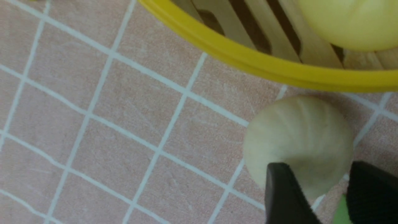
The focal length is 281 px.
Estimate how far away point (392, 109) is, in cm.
14.2
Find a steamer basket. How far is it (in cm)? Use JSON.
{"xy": [248, 63], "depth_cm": 9.7}
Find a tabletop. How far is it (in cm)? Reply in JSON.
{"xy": [124, 131], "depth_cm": 16.7}
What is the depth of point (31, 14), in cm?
16.3
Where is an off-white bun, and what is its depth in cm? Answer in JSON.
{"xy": [298, 136], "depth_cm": 12.6}
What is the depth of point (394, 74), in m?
0.096
